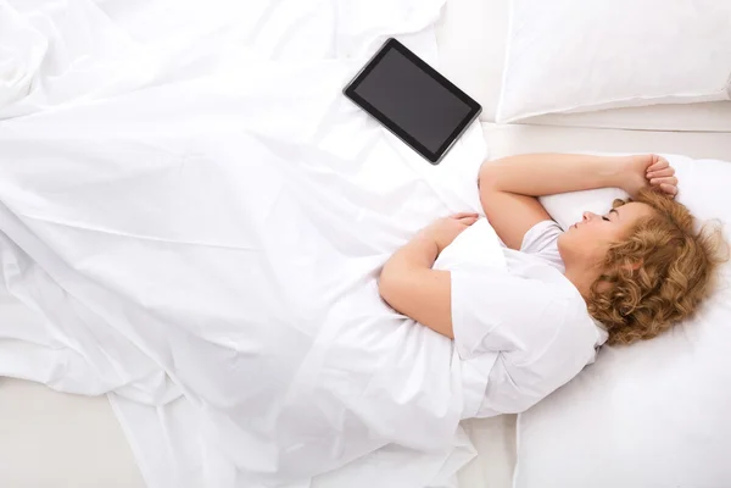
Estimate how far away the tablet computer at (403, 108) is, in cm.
121.3
